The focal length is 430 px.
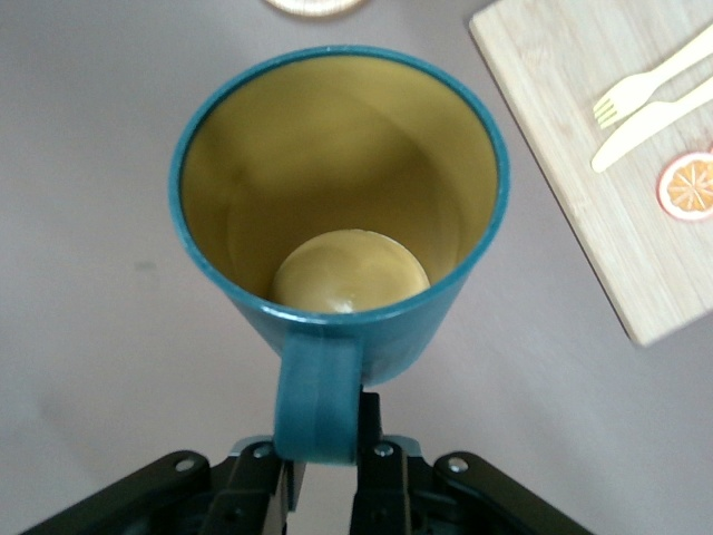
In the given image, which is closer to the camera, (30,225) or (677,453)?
(30,225)

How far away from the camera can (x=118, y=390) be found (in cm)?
41.9

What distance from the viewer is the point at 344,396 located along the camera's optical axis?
0.099m

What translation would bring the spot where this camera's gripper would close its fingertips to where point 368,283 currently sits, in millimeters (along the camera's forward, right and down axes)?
(23, 14, -57)

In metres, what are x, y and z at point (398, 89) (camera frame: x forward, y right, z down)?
(0.126, 0.011, -0.054)

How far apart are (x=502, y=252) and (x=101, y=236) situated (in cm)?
37.2

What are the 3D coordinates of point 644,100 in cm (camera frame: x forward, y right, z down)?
(36.0, 23.9, -14.4)

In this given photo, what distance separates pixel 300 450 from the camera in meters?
0.099

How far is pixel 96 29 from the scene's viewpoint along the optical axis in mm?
372

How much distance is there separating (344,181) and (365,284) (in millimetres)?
47

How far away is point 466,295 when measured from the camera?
1.330 ft

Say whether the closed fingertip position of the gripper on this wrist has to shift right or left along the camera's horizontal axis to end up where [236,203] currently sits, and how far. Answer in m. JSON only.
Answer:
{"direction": "left", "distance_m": 0.029}

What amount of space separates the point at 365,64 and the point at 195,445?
1.372ft

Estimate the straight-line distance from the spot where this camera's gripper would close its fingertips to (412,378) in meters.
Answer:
0.263

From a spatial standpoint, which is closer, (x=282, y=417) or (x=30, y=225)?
(x=282, y=417)

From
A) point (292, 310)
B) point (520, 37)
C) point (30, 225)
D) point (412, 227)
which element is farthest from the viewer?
point (30, 225)

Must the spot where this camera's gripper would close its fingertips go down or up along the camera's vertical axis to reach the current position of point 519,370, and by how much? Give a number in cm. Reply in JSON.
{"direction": "down", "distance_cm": 3.3}

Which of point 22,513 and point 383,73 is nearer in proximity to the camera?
point 383,73

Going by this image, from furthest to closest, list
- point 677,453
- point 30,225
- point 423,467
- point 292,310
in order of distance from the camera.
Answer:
point 677,453, point 30,225, point 423,467, point 292,310

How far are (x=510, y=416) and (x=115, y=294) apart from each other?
399 mm

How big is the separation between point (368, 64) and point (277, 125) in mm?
33

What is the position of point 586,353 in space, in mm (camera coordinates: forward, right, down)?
(413, 218, 79)

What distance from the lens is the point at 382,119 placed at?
138 millimetres

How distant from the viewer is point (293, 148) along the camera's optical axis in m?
0.144

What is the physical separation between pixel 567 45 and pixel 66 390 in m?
0.557

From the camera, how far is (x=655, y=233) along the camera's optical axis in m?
0.380

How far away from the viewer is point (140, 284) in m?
0.405
